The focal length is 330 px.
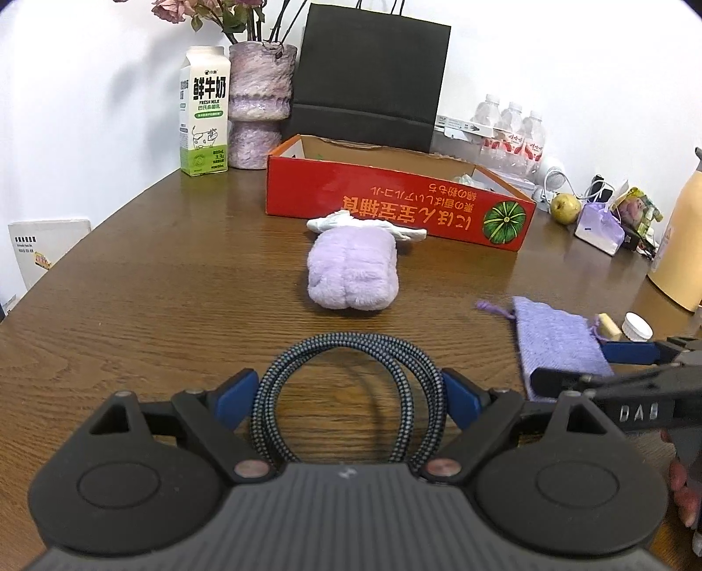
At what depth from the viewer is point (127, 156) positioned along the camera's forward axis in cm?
59.4

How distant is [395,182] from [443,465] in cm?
32.1

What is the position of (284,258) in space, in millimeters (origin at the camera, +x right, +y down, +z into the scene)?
(-57, -31, 287)

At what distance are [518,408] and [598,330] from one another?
235 mm

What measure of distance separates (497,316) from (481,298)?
26 mm

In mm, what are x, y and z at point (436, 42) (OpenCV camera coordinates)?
(152, -432, 430)

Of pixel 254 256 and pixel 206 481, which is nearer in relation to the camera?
pixel 206 481

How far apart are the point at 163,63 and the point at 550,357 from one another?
0.823 metres

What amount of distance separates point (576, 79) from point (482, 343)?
0.809 metres

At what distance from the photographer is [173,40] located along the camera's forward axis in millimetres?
465

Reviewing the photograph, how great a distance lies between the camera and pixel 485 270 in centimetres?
32.5

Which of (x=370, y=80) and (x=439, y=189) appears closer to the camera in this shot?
(x=439, y=189)

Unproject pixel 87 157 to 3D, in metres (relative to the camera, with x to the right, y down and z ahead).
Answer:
(-0.657, -0.339, 0.571)

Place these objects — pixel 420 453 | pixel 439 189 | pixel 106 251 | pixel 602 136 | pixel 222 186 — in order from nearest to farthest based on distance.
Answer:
pixel 420 453
pixel 106 251
pixel 439 189
pixel 222 186
pixel 602 136

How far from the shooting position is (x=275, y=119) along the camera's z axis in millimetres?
499

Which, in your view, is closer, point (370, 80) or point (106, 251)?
point (106, 251)

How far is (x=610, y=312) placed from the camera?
0.297m

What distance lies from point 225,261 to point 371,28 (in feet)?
1.552

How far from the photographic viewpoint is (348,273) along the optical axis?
0.647 feet

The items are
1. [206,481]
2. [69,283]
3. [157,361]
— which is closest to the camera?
[206,481]

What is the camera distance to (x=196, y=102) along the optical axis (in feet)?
1.385

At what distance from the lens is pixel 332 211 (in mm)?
361

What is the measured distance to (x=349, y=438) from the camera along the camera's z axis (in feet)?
0.487
